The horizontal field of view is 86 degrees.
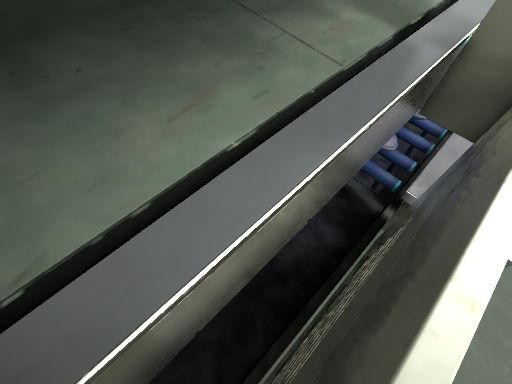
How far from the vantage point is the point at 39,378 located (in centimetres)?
14.2

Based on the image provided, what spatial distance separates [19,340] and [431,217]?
0.360 m

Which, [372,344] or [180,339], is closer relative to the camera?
[372,344]

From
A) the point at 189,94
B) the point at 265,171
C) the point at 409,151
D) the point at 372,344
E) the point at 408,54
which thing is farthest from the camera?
the point at 409,151

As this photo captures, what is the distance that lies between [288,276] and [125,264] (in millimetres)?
493

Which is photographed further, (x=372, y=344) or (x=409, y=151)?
(x=409, y=151)

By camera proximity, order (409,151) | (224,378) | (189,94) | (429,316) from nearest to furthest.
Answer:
(429,316)
(189,94)
(224,378)
(409,151)

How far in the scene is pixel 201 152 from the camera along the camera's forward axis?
0.239 m

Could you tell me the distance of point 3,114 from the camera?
9.86 inches

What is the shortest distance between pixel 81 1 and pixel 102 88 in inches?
7.85

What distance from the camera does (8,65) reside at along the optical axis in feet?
0.951

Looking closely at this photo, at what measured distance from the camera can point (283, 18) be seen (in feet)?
1.248

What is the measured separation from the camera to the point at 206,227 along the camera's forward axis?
0.194m

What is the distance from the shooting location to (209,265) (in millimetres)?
179

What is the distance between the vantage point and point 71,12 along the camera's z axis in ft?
1.172

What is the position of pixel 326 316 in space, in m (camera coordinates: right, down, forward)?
(0.126, 0.223, 0.495)

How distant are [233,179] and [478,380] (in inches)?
59.32

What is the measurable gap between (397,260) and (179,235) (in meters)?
0.231

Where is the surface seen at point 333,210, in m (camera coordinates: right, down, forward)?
(0.203, 0.048, 0.724)

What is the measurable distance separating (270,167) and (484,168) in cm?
20.0

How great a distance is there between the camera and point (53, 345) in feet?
0.492

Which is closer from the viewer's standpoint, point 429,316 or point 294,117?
point 429,316

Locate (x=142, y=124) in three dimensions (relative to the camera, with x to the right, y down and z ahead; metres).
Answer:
(-0.104, -0.062, 0.253)
